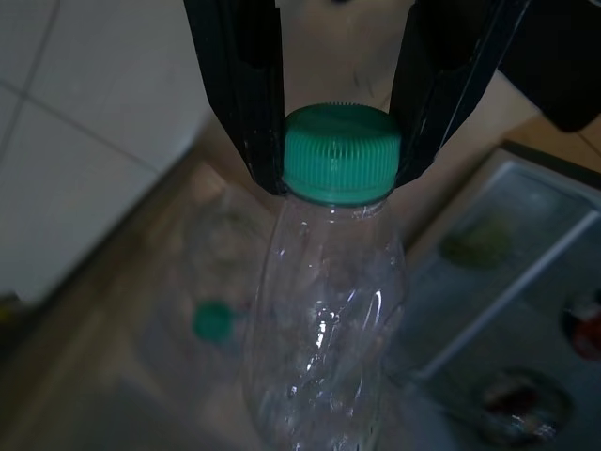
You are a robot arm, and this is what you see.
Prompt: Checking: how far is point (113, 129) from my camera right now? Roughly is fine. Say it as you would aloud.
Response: six hundred thirty-eight millimetres

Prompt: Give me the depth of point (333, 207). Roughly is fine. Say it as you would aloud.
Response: eighty-seven millimetres

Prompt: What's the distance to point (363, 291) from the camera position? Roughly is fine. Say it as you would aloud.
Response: one hundred seven millimetres

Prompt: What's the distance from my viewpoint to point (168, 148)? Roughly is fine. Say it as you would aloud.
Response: six hundred fifty-six millimetres

